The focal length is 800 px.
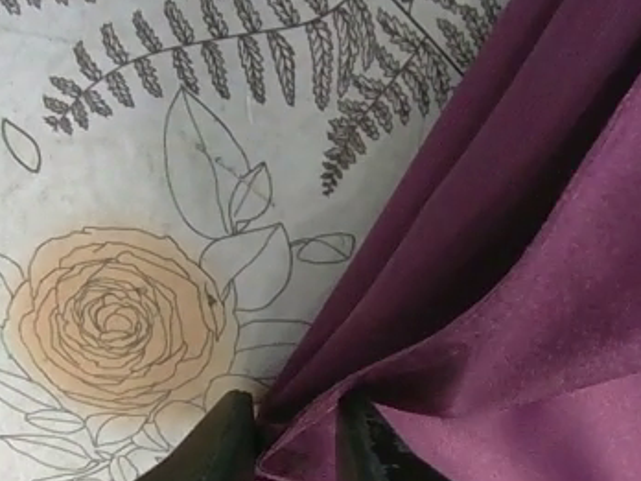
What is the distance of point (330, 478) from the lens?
158 mm

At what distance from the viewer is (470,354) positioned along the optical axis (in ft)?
0.475

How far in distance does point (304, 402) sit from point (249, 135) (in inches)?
2.04

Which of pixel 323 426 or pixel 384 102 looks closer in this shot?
pixel 384 102

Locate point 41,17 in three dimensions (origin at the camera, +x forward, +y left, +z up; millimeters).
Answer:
(121, 42, 33)

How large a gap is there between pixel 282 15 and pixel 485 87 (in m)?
0.033

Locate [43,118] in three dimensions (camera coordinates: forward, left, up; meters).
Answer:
(0.127, 0.044, 0.019)

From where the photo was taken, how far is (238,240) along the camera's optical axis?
137 millimetres

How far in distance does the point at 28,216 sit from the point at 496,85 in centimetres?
7.9

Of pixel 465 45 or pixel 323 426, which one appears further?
pixel 323 426

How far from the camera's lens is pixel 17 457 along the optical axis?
15.4 cm

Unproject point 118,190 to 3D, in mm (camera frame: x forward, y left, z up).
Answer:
(133, 34, 8)

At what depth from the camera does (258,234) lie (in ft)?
0.449

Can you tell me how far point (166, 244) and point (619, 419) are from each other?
9.4cm

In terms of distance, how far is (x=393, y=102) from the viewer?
0.129m

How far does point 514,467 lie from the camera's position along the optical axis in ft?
0.520

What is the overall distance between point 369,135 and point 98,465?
85 millimetres

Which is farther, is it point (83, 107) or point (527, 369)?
point (527, 369)

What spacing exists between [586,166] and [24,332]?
0.334 feet

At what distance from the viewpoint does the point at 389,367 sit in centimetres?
14.4

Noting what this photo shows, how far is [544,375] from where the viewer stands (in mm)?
149
